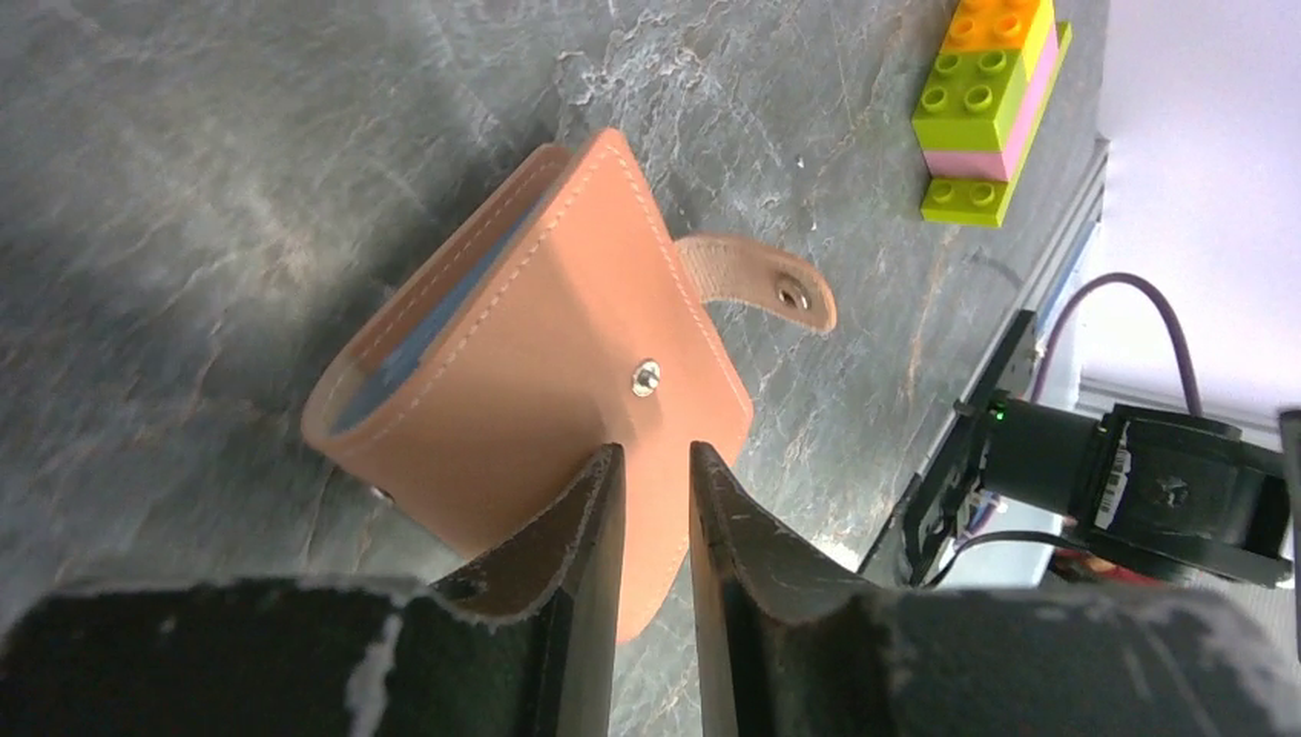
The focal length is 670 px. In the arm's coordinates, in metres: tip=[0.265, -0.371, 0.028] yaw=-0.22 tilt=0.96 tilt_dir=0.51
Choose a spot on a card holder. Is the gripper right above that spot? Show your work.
Card holder: pixel (539, 352)
Spot straight below the gripper: (642, 448)
Error right in the image ≈ -0.029 m
Error up in the image ≈ 0.030 m
Image right, in the arm's axes = (cos(yaw), sin(yaw)) = (cos(-0.22), sin(-0.22)) = (0.976, -0.218)
Image up, in the arm's axes = (-sin(yaw), cos(yaw)) = (0.218, 0.976)
Move = error right * image right + error up * image up = -0.029 * (0.976, -0.218) + 0.030 * (0.218, 0.976) = (-0.022, 0.036) m
New position = tip + move = (0.265, -0.371) + (-0.022, 0.036) = (0.243, -0.335) m
Length of the move = sqrt((-0.022)^2 + 0.036^2) = 0.042 m
Lined up (within 0.02 m)? 0.042 >= 0.02, so no
